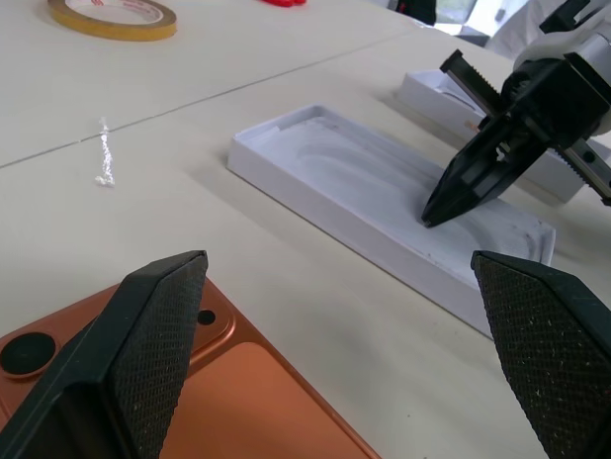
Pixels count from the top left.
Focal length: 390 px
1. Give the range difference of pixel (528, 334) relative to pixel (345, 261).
-12.0cm
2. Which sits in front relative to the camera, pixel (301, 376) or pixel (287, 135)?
pixel (301, 376)
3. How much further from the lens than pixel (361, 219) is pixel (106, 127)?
3.6cm
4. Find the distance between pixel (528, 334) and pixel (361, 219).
12.3cm
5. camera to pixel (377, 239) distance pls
19.5cm
